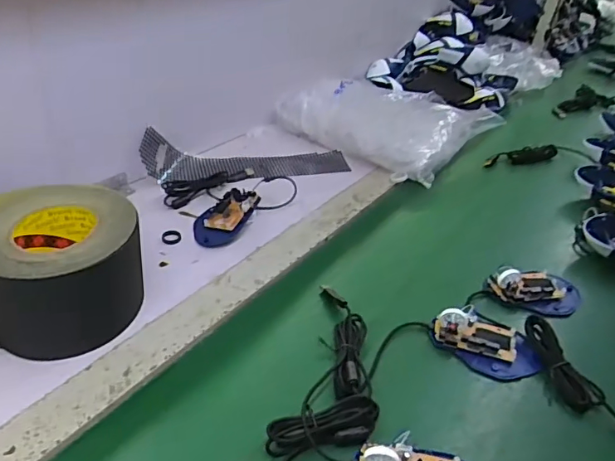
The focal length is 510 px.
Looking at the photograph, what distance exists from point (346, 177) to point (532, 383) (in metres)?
0.431

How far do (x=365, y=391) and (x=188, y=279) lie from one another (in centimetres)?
24.6

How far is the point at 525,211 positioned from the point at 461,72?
541 millimetres

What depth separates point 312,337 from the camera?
0.523 m

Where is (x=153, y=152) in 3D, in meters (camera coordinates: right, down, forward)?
(-0.231, -0.116, 0.751)

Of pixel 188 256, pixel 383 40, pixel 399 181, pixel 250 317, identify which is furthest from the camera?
pixel 383 40

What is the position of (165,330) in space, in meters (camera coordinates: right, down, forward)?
(-0.147, 0.104, 0.519)

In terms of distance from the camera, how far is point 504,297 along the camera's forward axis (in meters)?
0.605

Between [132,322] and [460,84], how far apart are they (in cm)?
98.0

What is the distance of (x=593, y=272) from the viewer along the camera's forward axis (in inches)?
26.76

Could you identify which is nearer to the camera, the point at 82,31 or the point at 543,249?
the point at 82,31

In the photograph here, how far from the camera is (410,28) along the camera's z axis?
1400mm

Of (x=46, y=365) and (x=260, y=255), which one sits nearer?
(x=46, y=365)

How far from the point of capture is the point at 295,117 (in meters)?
0.950

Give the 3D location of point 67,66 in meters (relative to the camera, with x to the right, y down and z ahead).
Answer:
(-0.288, -0.197, 0.595)

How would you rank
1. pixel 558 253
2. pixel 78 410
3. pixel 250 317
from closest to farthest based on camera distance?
1. pixel 78 410
2. pixel 250 317
3. pixel 558 253

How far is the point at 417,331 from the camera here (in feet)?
1.823

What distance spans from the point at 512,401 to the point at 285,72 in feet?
2.392

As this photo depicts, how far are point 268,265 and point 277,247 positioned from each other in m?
0.043

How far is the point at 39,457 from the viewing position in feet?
1.288

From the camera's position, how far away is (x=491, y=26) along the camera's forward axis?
4.889ft

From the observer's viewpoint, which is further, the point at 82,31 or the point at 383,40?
the point at 383,40

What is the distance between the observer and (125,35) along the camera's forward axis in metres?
0.651
